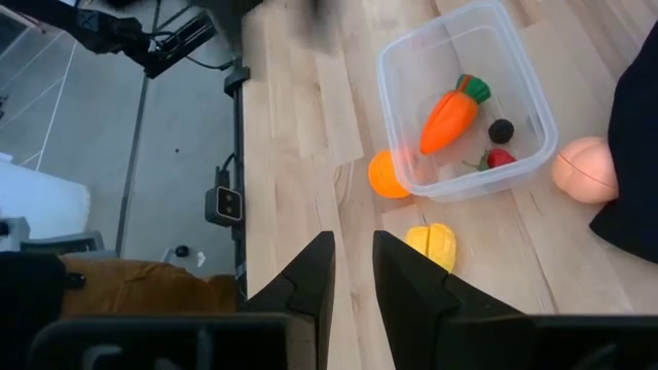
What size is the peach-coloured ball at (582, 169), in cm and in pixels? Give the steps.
Real span ≈ 5.2 cm
Opposite edges: (576, 140), (589, 203)
Apparent span = √((589 − 576)² + (203 − 140)²) = 64 px
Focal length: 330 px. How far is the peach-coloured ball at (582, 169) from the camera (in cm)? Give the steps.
Depth = focal length × real span / apparent span = 330 × 5.2 / 64 = 26.8 cm
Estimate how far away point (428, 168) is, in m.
0.367
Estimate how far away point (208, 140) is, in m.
2.070
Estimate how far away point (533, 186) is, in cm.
30.9
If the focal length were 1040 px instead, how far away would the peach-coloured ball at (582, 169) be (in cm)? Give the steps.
Depth = focal length × real span / apparent span = 1040 × 5.2 / 64 = 84.5 cm
